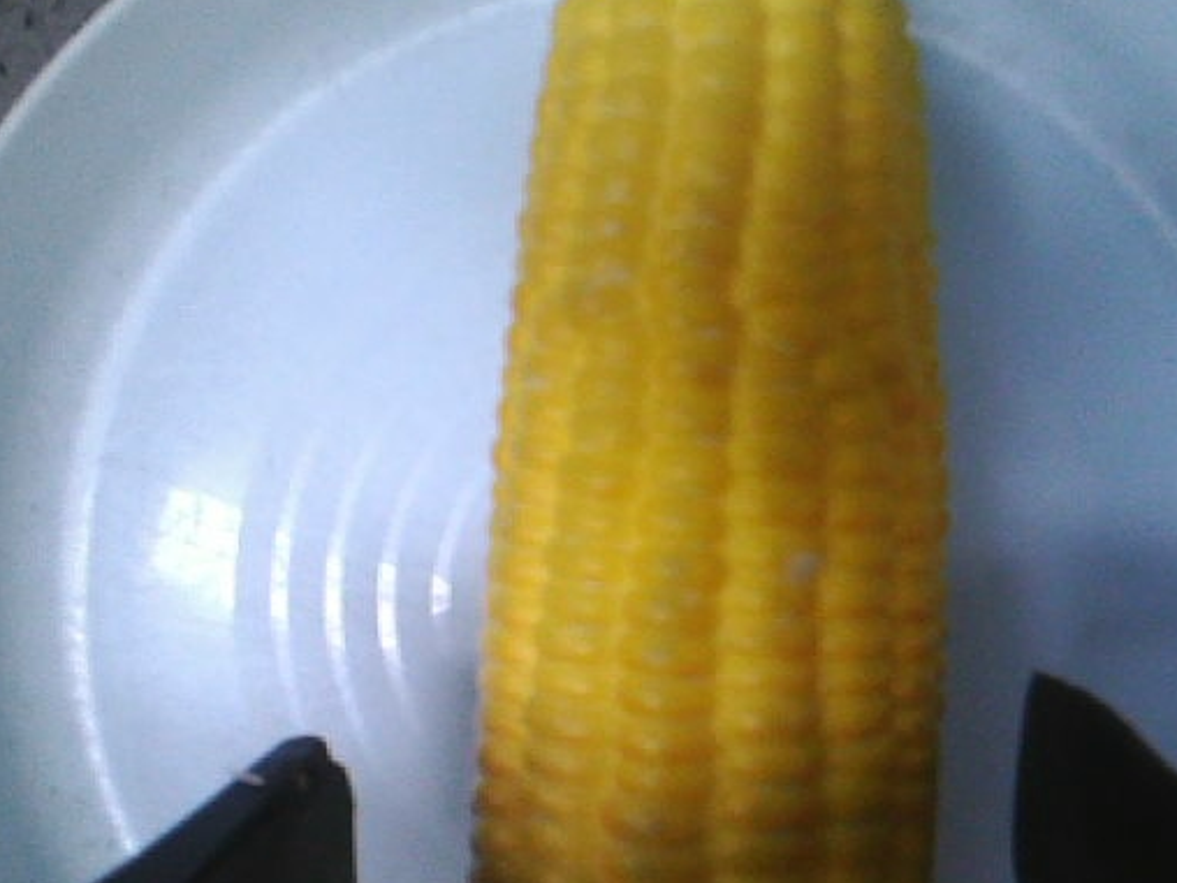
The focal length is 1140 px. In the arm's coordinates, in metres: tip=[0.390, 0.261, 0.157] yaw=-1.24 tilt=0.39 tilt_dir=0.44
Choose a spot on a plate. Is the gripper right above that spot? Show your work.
Plate: pixel (228, 246)
Spot straight below the gripper: (700, 812)
Offset right in the image ≈ -0.056 m
Offset up in the image ≈ 0.065 m
Image right, in the arm's axes = (cos(yaw), sin(yaw)) = (cos(-1.24), sin(-1.24)) = (0.325, -0.946)
Image up, in the arm's axes = (-sin(yaw), cos(yaw)) = (0.946, 0.325)
Move = offset right × image right + offset up × image up = -0.056 × (0.325, -0.946) + 0.065 × (0.946, 0.325) = (0.043, 0.074) m
New position = tip + move = (0.390, 0.261) + (0.043, 0.074) = (0.433, 0.335) m
Distance to move = √(0.043² + 0.074²) = 0.086 m
Lined up (within 0.02 m)? 0.086 ≥ 0.02, so no
